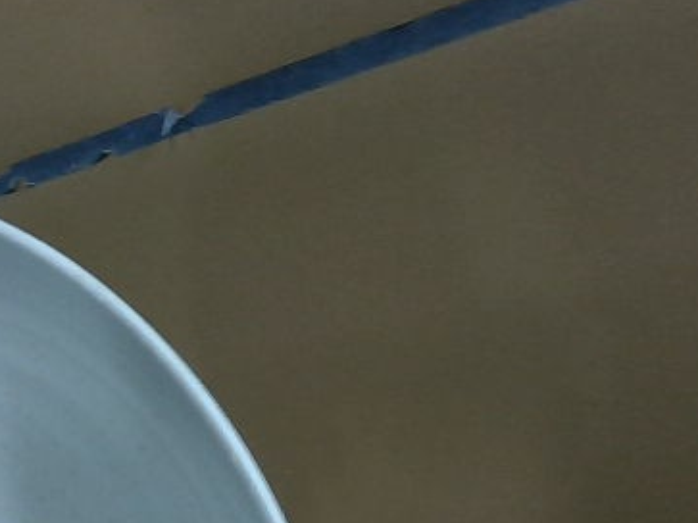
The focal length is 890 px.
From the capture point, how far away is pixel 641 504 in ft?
0.76

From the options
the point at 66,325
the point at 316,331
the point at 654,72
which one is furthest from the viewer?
the point at 316,331

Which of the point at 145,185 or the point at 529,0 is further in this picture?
the point at 145,185

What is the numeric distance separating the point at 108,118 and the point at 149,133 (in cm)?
1.5

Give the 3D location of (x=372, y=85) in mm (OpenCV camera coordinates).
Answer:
(6, -49, 256)

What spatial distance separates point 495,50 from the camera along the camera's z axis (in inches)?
9.73

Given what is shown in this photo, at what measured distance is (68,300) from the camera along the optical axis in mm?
171

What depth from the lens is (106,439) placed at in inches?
6.82

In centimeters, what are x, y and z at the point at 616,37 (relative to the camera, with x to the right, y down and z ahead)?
(6.8, -5.7, 23.9)

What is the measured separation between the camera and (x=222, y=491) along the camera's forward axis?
0.529ft

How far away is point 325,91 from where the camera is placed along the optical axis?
0.26 meters

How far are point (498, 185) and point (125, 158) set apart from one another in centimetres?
11.4

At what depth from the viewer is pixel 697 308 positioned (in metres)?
0.23

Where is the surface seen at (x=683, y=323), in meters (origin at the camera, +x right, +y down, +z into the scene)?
(0.084, 0.016, 0.231)

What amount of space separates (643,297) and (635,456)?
4.1 cm

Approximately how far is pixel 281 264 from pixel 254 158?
3.2 cm

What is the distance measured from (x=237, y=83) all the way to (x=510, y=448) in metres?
0.13

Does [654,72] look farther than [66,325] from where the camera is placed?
Yes

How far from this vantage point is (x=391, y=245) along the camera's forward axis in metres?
0.25

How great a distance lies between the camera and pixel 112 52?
0.915ft

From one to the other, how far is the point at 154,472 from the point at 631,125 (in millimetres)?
149

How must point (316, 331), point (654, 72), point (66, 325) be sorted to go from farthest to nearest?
1. point (316, 331)
2. point (654, 72)
3. point (66, 325)

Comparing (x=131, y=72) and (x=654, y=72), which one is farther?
(x=131, y=72)
